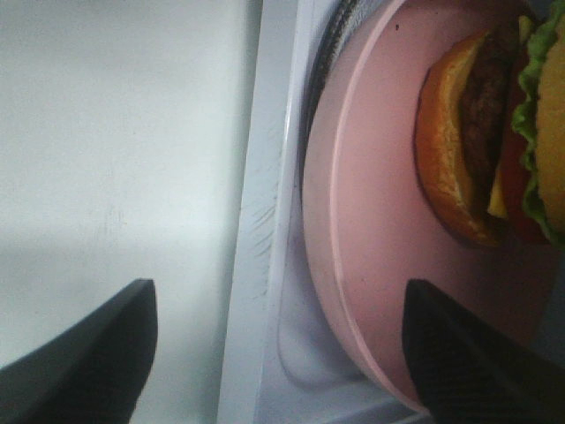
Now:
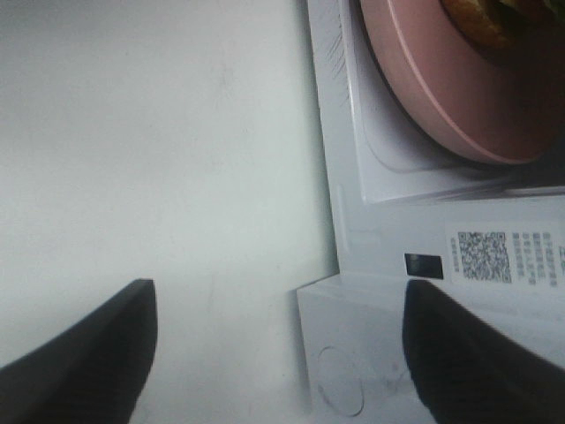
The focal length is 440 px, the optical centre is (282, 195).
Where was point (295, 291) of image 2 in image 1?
out of view
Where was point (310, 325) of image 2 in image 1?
out of view
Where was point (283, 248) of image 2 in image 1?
out of view
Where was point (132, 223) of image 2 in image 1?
out of view
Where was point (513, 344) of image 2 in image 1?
on the gripper
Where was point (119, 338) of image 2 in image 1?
on the gripper
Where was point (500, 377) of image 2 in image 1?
on the gripper
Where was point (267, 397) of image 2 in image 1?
out of view
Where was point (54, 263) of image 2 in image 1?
out of view
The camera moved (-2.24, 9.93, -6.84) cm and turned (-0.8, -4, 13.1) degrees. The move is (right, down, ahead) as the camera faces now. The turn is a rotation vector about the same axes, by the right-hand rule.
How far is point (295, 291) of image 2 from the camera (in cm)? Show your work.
In image 1: out of view, so can't triangulate
Depth by eye ~ 27.8 cm
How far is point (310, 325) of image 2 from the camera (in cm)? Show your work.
In image 1: out of view, so can't triangulate
Depth by eye ~ 25.9 cm
